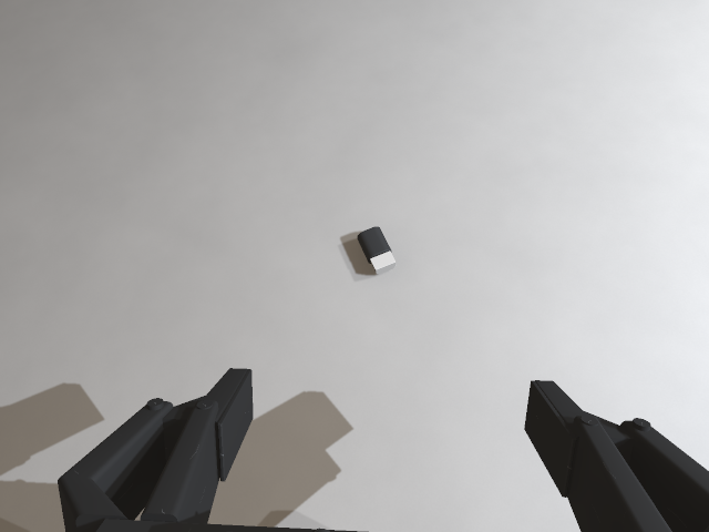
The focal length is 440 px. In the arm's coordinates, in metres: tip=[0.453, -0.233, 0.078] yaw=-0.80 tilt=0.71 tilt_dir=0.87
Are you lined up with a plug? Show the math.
Plug: at (377, 249)
Where the gripper would land if lowered straight down: (392, 423)
Error right in the picture ≈ -0.010 m
Error up in the picture ≈ 0.095 m
Picture right, in the arm's axes = (cos(yaw), sin(yaw)) = (cos(-0.80), sin(-0.80)) = (0.697, -0.717)
Picture up, in the arm's axes = (-sin(yaw), cos(yaw)) = (0.717, 0.697)
Move = error right × picture right + error up × picture up = -0.010 × (0.697, -0.717) + 0.095 × (0.717, 0.697) = (0.061, 0.073) m
Goal = tip + move = (0.453, -0.233) + (0.061, 0.073) = (0.514, -0.160) m
Length of the move = √(0.061² + 0.073²) = 0.095 m
Lined up (within 0.02 m)? 0.095 ≥ 0.02, so no
